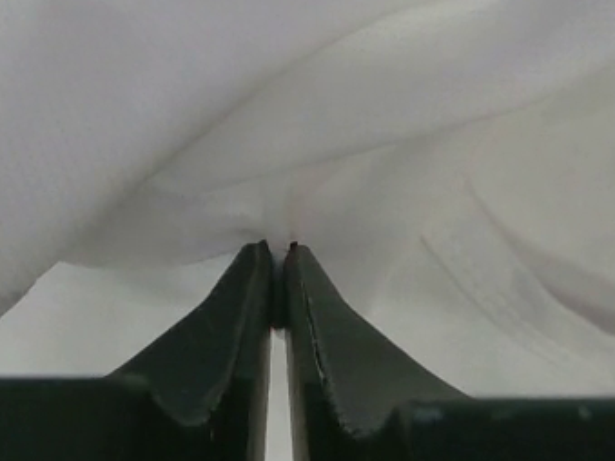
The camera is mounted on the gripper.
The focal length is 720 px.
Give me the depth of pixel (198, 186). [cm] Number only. 14.8
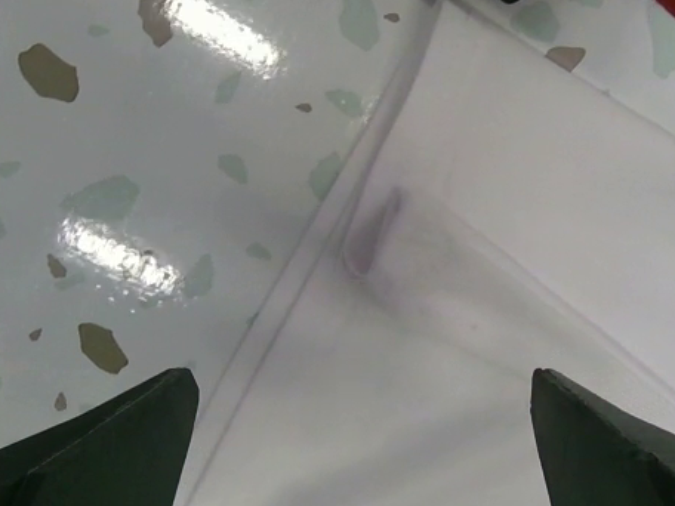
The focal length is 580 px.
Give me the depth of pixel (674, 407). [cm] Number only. 23.3
